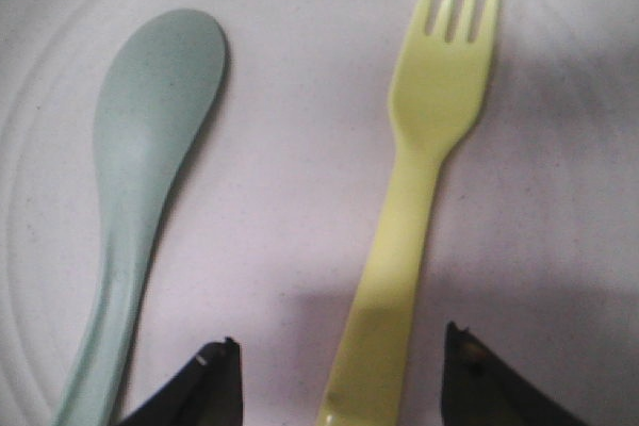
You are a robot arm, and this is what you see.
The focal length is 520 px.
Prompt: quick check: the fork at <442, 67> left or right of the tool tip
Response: The fork at <442, 67>? right.

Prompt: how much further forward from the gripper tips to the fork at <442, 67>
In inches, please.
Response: Around 2.1 in to go.

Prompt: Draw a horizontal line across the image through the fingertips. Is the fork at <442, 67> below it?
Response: No.

